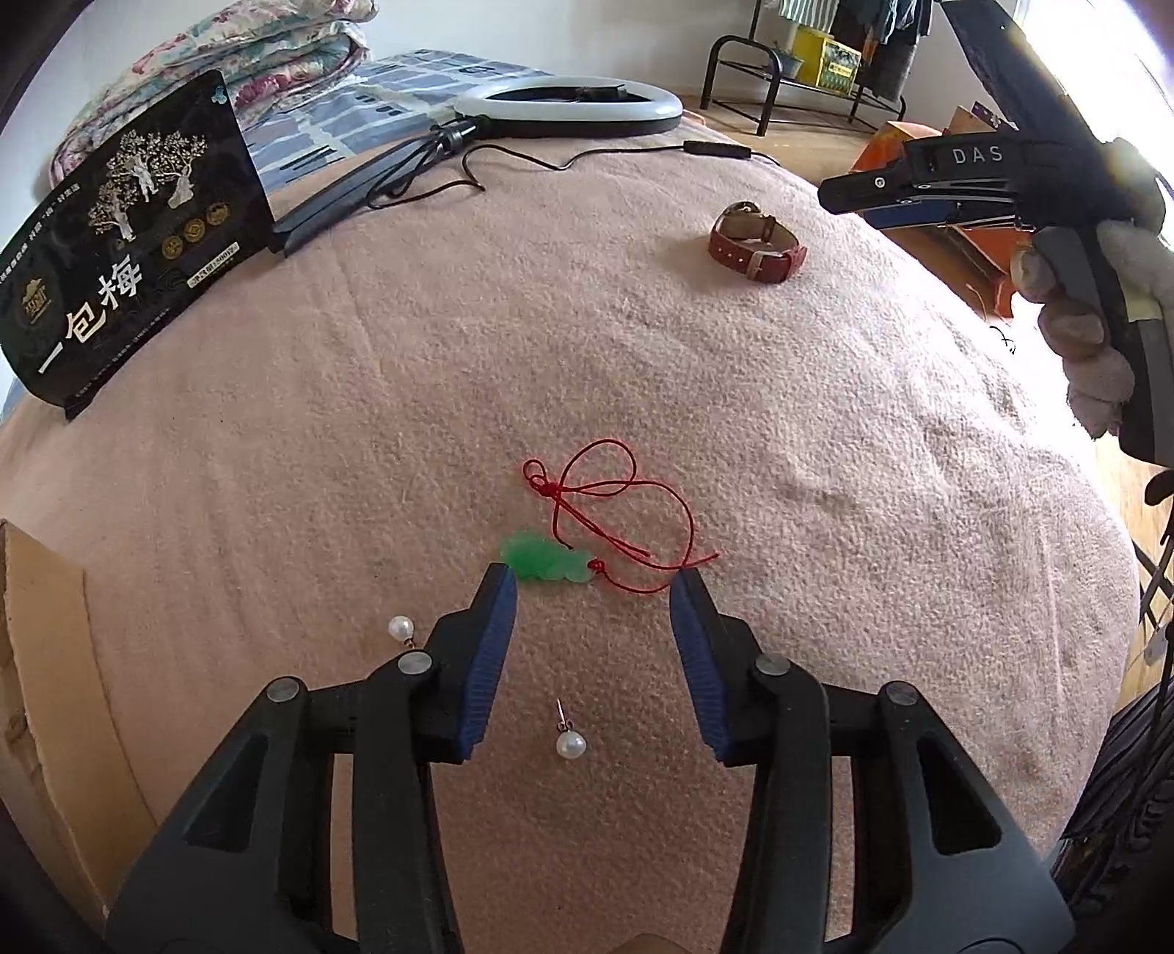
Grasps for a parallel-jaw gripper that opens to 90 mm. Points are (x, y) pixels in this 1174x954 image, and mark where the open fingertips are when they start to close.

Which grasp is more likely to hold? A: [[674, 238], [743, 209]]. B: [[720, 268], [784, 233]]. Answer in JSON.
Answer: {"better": "B", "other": "slips"}

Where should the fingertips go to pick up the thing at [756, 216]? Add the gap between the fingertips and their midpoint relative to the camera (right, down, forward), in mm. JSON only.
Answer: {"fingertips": [[697, 226], [817, 275]], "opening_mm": 82, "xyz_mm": [106, -133, 246]}

